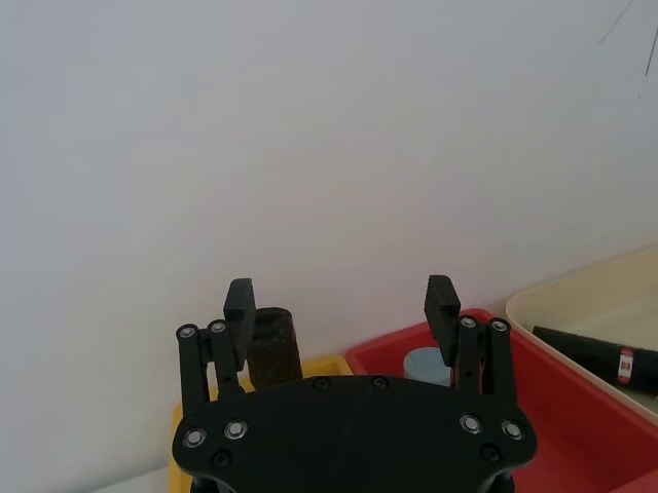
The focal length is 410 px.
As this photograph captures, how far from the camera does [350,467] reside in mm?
99

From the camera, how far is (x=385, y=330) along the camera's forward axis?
475 millimetres

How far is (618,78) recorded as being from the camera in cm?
43.0

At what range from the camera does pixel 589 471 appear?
34.9 centimetres

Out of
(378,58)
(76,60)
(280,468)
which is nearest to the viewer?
(280,468)

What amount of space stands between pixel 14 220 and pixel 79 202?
5.0 cm

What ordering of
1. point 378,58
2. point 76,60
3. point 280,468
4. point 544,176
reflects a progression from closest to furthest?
point 280,468 → point 76,60 → point 378,58 → point 544,176

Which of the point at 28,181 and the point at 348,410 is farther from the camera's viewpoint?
the point at 28,181

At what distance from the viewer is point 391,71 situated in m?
0.358

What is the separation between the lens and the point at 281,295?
0.421 meters

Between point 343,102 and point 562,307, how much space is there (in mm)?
407

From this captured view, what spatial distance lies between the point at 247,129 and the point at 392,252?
20.6 cm

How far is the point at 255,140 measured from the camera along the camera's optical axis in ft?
1.159

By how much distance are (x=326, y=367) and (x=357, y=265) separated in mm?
115

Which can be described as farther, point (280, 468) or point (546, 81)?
point (546, 81)

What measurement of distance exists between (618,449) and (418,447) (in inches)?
13.10

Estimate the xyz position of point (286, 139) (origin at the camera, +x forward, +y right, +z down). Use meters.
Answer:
(0.361, -0.039, -0.090)

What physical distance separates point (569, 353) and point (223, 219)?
41.0cm

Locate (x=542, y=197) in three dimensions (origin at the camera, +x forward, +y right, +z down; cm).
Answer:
(47.7, 25.1, -5.1)

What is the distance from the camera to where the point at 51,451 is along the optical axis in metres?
0.379

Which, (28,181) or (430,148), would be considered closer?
(28,181)

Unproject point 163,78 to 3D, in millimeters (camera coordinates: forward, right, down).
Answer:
(312, -129, -126)

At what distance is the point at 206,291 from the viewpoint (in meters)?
0.393
